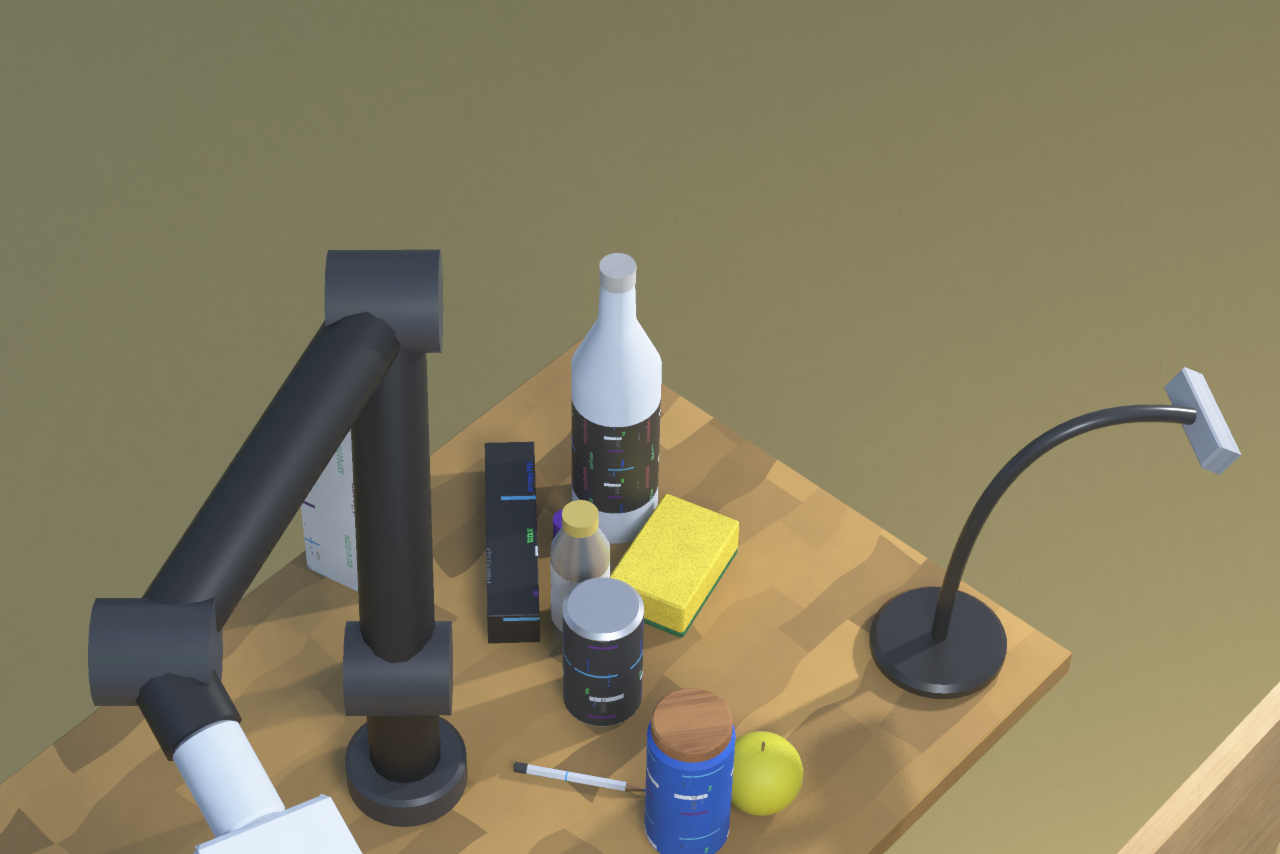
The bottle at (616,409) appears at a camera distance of 2.35 m.
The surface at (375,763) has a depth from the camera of 2.25 m.
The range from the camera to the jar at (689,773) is 2.15 m.
